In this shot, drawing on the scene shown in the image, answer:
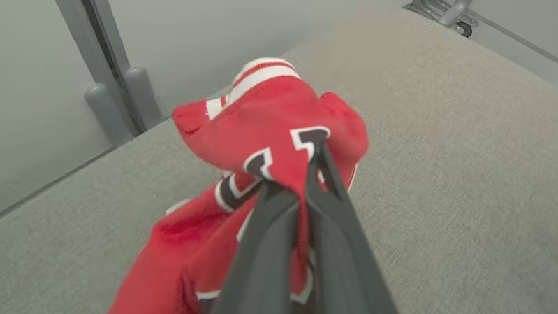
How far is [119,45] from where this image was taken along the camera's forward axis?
57.1 centimetres

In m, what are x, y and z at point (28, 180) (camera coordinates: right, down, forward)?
(-0.436, 0.041, 0.625)

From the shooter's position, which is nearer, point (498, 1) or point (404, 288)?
point (404, 288)

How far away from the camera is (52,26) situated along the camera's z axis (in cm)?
48.3

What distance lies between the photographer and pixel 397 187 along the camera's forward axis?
0.343 m

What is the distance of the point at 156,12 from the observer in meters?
0.572

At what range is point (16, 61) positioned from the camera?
1.583 ft

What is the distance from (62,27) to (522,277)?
2.108 ft

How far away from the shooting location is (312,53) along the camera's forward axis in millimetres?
489

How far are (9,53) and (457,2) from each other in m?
1.248

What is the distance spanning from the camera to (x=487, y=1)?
102.7 centimetres

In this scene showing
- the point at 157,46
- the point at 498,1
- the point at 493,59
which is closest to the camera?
the point at 493,59

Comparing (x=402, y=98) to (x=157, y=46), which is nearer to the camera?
(x=402, y=98)

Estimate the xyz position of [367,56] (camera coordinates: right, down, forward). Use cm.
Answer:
(13.0, -14.7, 48.0)

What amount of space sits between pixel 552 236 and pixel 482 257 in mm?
92

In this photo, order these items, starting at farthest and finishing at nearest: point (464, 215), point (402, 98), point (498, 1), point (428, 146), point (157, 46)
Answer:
1. point (498, 1)
2. point (157, 46)
3. point (402, 98)
4. point (428, 146)
5. point (464, 215)

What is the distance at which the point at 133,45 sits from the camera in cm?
58.7

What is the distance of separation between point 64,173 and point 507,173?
28.46 inches

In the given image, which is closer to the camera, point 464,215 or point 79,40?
point 464,215

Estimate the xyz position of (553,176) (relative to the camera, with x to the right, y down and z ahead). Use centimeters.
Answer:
(32.1, 2.5, 36.9)

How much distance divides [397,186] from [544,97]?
30.6 cm

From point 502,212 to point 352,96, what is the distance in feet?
0.694

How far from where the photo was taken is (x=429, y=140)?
0.382 metres
